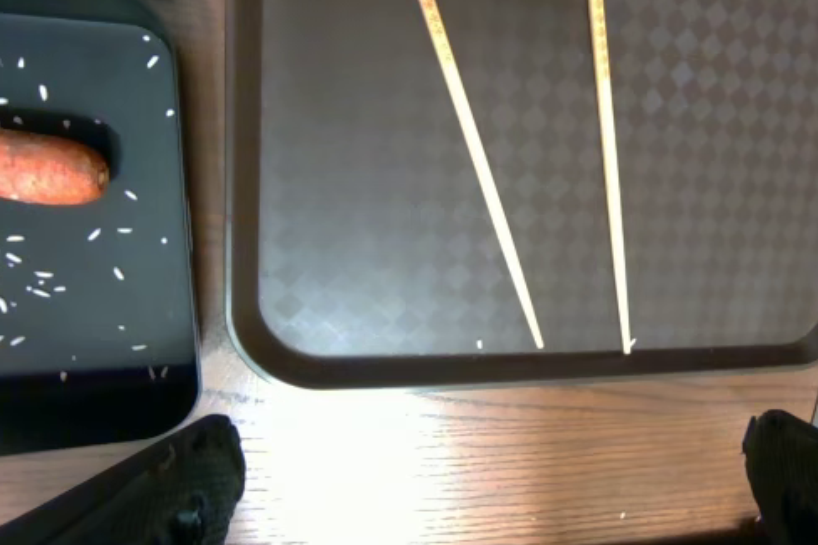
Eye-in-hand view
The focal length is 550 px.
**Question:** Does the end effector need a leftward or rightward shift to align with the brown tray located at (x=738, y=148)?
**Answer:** right

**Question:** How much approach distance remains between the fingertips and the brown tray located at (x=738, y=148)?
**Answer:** about 262 mm

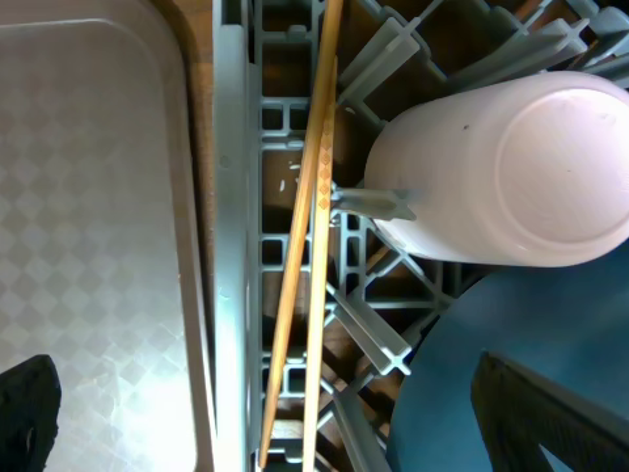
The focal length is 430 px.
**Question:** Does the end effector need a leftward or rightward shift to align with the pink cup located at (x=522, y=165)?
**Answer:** right

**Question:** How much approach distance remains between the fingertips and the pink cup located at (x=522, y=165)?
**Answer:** about 45 mm

